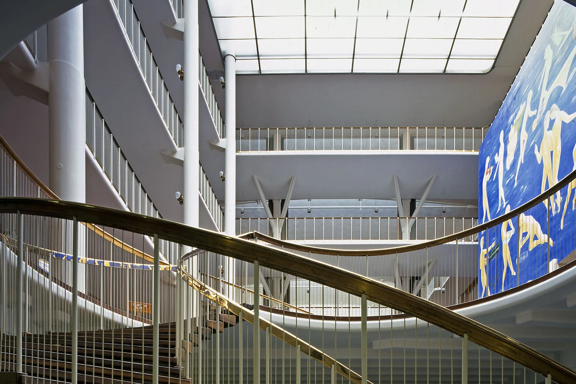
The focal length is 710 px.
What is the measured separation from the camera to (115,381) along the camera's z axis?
13.7 feet

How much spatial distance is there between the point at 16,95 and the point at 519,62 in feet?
42.3

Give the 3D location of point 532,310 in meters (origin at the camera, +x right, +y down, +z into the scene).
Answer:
(2.53, 1.22, 7.22)

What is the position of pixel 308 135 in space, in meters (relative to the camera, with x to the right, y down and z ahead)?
(0.59, -1.63, 20.69)

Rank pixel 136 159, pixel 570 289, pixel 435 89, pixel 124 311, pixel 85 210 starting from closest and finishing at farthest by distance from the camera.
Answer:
pixel 85 210 → pixel 570 289 → pixel 124 311 → pixel 136 159 → pixel 435 89

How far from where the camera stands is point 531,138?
38.0 ft

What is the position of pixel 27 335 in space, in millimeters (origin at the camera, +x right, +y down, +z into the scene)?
(-1531, 846, 4269)

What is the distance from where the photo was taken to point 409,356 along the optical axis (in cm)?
895

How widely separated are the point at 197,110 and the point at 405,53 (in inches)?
284

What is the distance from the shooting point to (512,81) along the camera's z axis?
18.5m

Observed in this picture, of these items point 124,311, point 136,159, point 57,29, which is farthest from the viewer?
point 136,159

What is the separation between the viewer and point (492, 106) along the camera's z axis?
1929cm

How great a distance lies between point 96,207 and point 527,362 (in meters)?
2.36

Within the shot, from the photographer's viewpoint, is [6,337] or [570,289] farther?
[570,289]

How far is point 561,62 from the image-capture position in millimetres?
10412

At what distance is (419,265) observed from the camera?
1816 cm

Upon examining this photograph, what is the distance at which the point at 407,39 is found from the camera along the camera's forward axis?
16903 mm

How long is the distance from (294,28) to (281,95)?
2.95m

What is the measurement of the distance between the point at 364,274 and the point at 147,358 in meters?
13.0

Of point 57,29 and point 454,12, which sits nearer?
point 57,29

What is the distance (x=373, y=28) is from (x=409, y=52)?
4.88 feet

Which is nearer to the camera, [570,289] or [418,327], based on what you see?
[570,289]

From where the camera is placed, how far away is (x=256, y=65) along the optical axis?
60.1 feet
